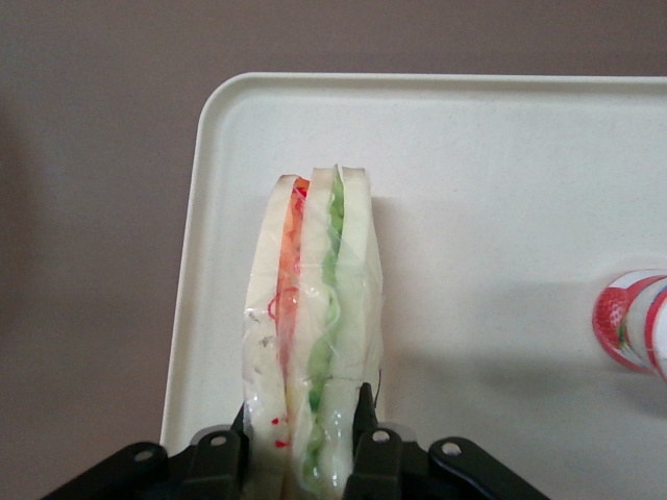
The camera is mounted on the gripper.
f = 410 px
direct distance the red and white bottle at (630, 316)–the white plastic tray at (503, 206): 7.7 cm.
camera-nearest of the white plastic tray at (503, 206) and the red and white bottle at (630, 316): The red and white bottle.
